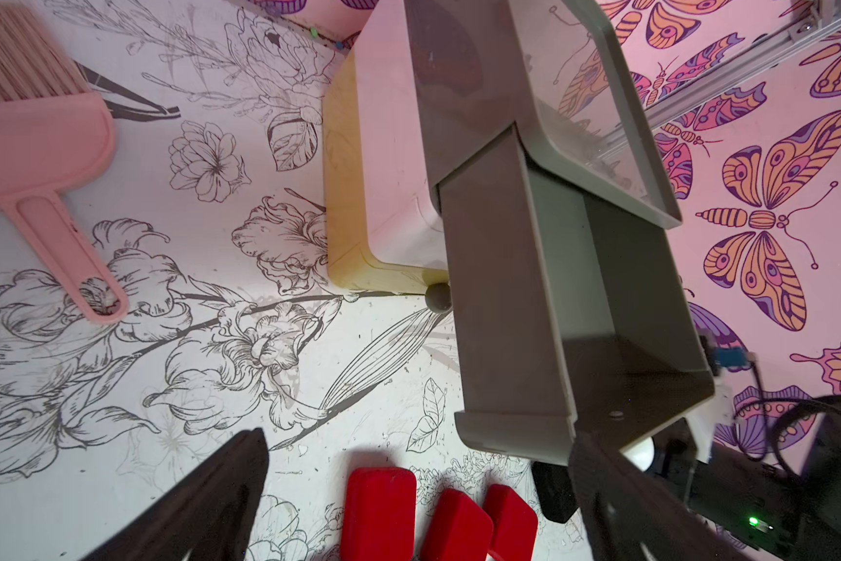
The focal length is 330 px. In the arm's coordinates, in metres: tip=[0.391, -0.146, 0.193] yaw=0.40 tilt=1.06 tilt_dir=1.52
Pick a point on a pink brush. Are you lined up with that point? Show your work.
Pink brush: pixel (35, 131)
Spot straight below the gripper: (260, 438)
Offset right in the image ≈ -0.161 m
Offset up in the image ≈ 0.157 m
Image right, in the arm's axes = (cos(yaw), sin(yaw)) = (cos(0.40), sin(0.40)) = (0.921, 0.389)
Image up, in the arm's axes = (-sin(yaw), cos(yaw)) = (-0.389, 0.921)
Move = offset right × image right + offset up × image up = -0.161 × (0.921, 0.389) + 0.157 × (-0.389, 0.921) = (-0.209, 0.082) m
New position = tip + move = (0.391, -0.146) + (-0.209, 0.082) = (0.182, -0.064) m
Distance to move = √((-0.209)² + 0.082²) = 0.225 m
Lined up (within 0.02 m)? 0.225 ≥ 0.02, so no
